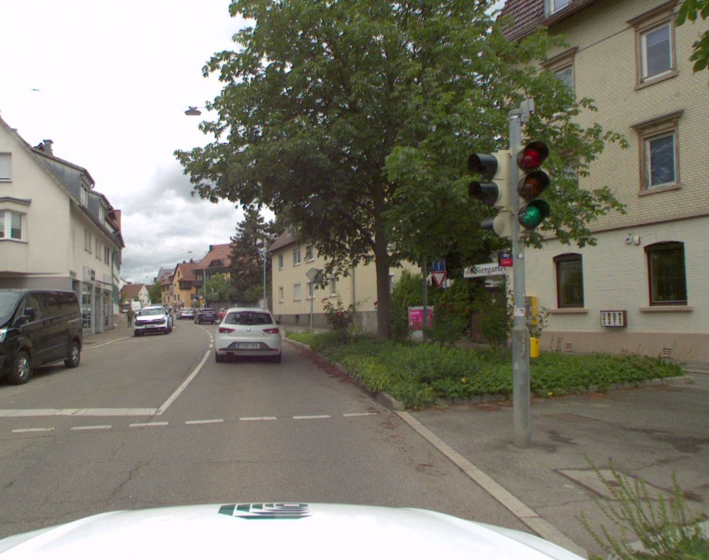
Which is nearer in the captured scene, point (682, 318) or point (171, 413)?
point (171, 413)

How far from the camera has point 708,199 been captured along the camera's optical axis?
680 inches

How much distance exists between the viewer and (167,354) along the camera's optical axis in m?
15.9

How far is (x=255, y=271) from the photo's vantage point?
56778 mm

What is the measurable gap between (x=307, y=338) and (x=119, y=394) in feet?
38.7

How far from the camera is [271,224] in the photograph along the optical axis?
2245 inches

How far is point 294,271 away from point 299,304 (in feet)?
9.52

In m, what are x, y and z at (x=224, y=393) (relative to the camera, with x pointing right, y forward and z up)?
(-2.13, 8.53, -1.80)

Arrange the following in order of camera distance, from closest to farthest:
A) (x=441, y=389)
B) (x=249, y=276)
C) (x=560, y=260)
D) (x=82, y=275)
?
(x=441, y=389)
(x=560, y=260)
(x=82, y=275)
(x=249, y=276)

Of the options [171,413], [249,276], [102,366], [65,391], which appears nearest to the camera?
[171,413]

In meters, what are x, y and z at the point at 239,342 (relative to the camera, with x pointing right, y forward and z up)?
(-2.88, 13.04, -1.50)

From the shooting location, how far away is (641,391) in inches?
400

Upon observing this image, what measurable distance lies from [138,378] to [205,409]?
3.90 metres

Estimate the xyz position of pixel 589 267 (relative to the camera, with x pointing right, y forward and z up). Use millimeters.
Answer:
(7557, 20070, 399)

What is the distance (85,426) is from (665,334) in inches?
671

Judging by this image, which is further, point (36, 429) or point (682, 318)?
point (682, 318)

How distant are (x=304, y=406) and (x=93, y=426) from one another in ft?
9.51

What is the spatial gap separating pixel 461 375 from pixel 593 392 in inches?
103

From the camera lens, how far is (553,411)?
777cm

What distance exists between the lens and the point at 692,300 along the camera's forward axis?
17604 millimetres

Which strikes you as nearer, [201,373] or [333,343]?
[201,373]

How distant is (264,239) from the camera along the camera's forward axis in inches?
2092

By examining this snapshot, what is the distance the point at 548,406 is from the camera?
816cm
